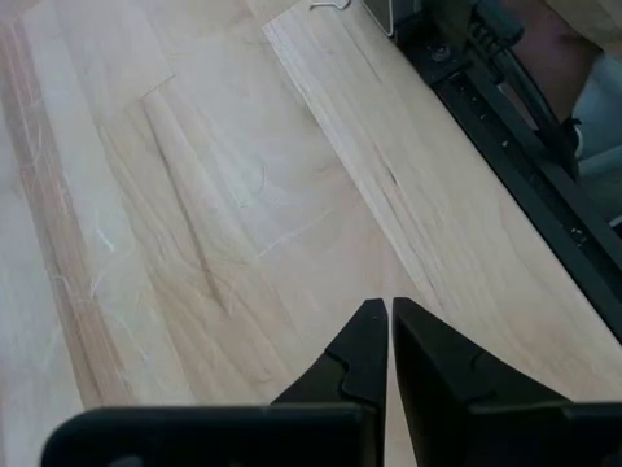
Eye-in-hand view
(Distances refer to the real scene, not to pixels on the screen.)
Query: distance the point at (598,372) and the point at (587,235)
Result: About 0.045m
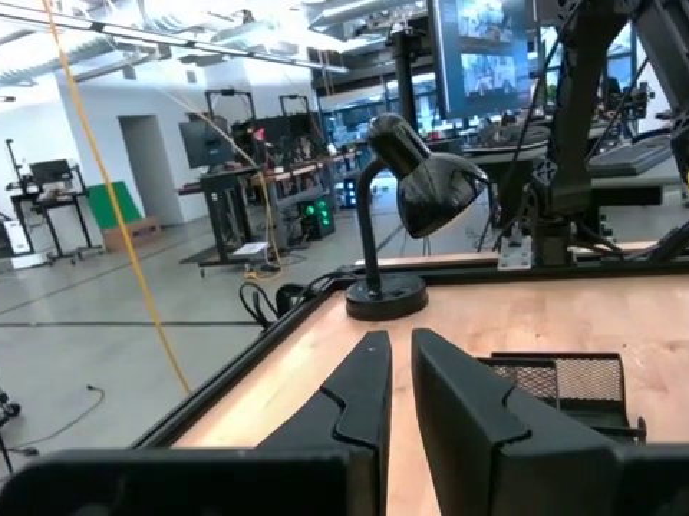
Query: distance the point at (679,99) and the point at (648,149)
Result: About 0.952m
